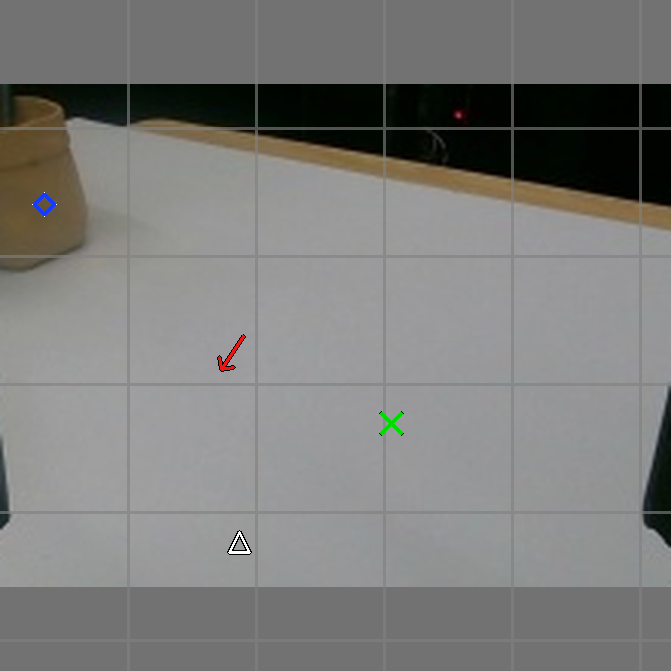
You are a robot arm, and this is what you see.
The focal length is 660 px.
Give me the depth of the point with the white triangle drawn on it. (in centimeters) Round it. Approximately 19 cm.
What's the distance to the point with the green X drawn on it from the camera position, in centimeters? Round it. Approximately 24 cm.
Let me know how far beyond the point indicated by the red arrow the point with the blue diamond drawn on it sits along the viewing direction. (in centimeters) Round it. Approximately 7 cm.
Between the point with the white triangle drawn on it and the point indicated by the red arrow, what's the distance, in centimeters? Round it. Approximately 9 cm.
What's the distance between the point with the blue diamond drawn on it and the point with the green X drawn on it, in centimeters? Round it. Approximately 23 cm.
